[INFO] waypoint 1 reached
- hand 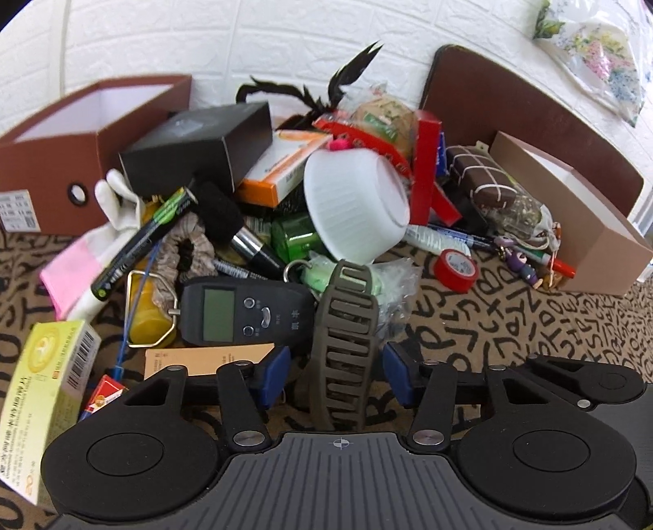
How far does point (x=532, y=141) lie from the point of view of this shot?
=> It's about 48.5 cm away.
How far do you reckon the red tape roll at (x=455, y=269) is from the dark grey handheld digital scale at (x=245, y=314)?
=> 20.4 cm
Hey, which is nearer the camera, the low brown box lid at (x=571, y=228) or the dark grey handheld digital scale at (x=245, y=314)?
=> The dark grey handheld digital scale is closer to the camera.
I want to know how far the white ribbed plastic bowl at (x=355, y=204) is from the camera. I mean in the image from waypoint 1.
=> It's 21.8 cm away.
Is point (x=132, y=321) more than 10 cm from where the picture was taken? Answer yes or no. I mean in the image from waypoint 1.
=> Yes.
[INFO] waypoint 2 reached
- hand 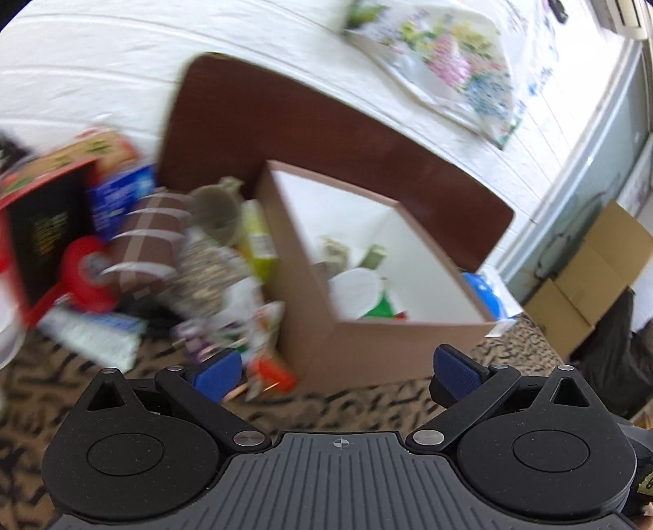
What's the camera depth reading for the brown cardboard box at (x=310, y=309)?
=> Somewhere near 25.7 cm.
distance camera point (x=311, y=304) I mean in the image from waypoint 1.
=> The camera is 19.9 cm from point (x=311, y=304).
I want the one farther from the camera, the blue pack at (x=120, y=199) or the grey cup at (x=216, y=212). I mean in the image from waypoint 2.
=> Looks like the grey cup.
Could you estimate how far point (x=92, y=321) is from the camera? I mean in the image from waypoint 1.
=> Looks like 16.5 cm.
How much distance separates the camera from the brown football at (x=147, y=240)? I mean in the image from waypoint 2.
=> Estimated at 20.6 cm.
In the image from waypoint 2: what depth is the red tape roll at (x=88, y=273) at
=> It's about 19.7 cm away.
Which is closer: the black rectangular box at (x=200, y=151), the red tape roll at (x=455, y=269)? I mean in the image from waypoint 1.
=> The black rectangular box is nearer.
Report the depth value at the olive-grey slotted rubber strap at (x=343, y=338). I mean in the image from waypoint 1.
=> It's 16.1 cm away.
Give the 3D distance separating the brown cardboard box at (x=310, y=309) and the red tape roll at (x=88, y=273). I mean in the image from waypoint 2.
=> Estimated: 20.4 cm.
